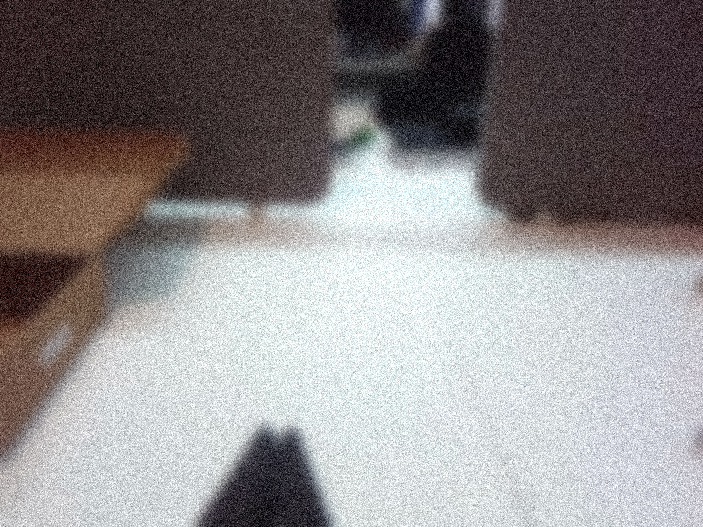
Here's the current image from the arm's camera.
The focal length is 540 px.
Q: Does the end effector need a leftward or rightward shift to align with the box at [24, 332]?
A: Left
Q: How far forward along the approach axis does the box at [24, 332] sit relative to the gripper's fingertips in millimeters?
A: Around 201 mm
